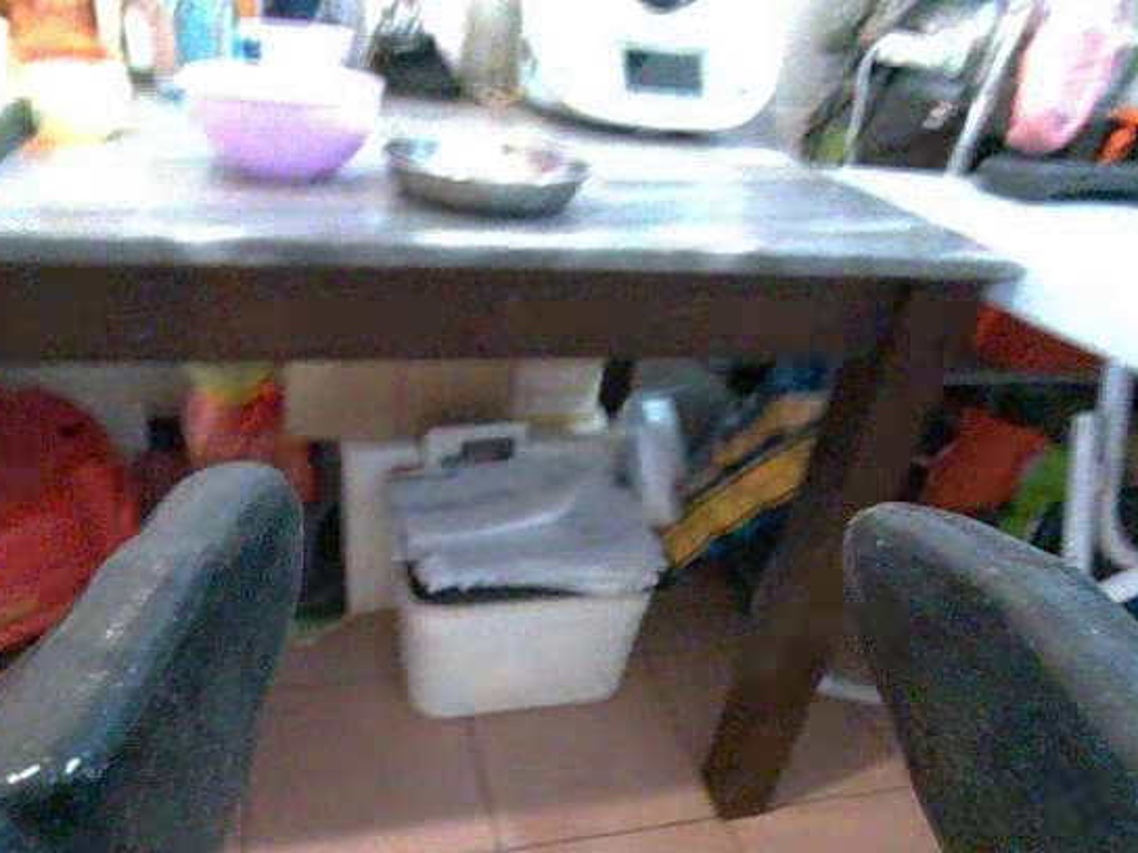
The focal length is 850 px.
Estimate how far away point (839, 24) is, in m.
1.10
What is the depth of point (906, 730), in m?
0.09
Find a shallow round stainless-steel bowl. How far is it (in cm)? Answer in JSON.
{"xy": [501, 185], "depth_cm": 54.6}
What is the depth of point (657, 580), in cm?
103.3
